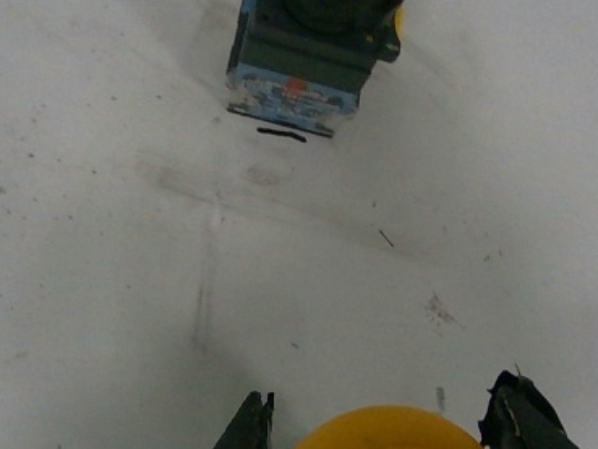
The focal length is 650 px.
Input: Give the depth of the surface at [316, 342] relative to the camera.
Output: Maybe 17.1 centimeters.
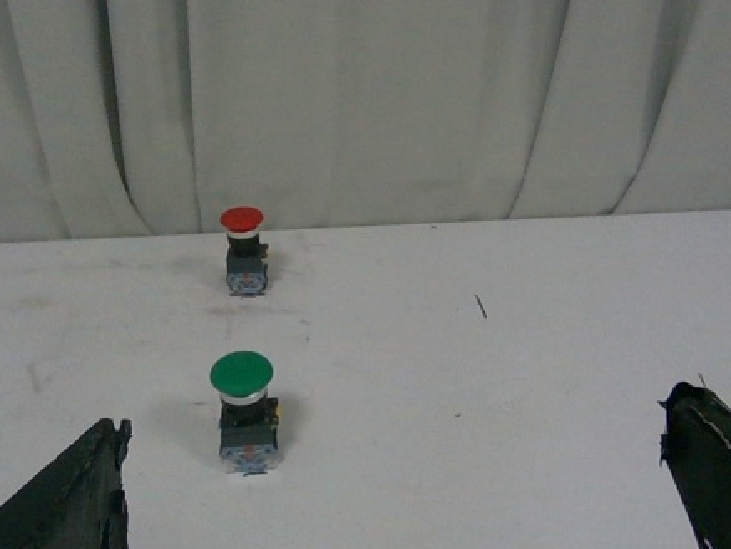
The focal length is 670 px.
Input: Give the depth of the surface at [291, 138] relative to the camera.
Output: Maybe 64.9 centimeters.
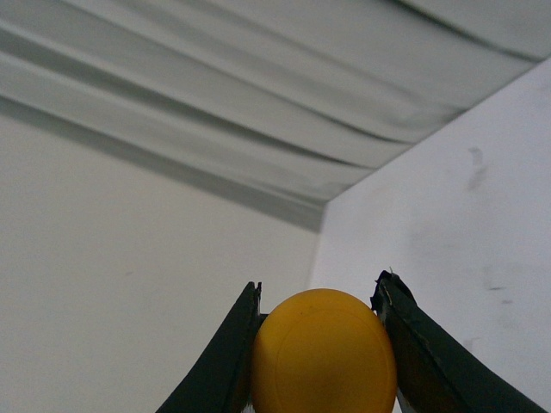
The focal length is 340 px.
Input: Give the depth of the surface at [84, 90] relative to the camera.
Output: Maybe 63.3 centimeters.
